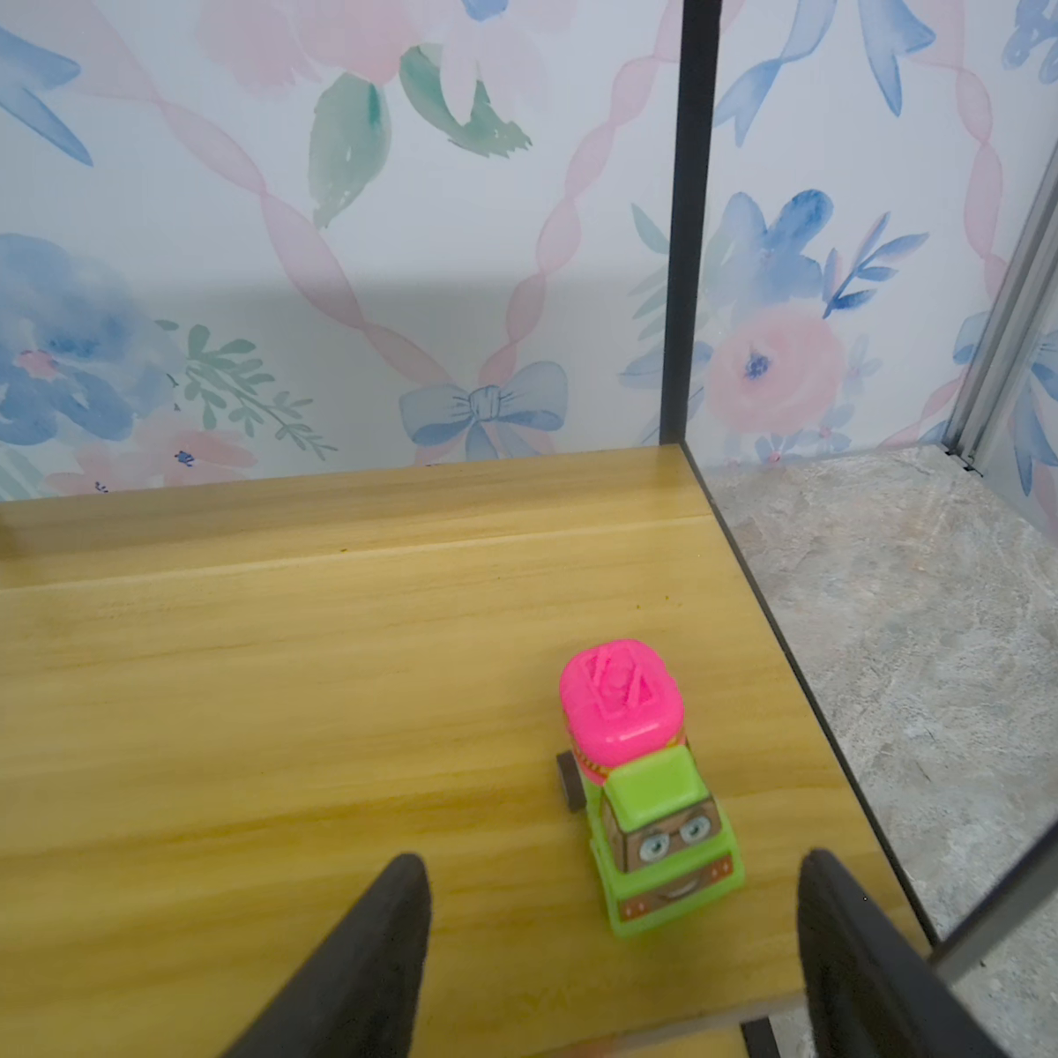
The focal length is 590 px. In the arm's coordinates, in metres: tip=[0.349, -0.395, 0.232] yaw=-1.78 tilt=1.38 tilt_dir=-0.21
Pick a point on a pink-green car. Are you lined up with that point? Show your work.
Pink-green car: pixel (646, 790)
Spot straight below the gripper: (604, 986)
Gap right in the image: about 0.008 m
Gap up in the image: about 0.022 m
Image right, in the arm's axes = (cos(yaw), sin(yaw)) = (cos(-1.78), sin(-1.78)) = (-0.208, -0.978)
Image up, in the arm's axes = (-sin(yaw), cos(yaw)) = (0.978, -0.208)
Move = gap right * image right + gap up * image up = 0.008 * (-0.208, -0.978) + 0.022 * (0.978, -0.208) = (0.020, -0.012) m
Target = tip + move = (0.349, -0.395) + (0.020, -0.012) = (0.369, -0.407) m
Distance to move = sqrt(0.020^2 + (-0.012)^2) = 0.023 m
Lined up (within 0.02 m)? 0.023 >= 0.02, so no
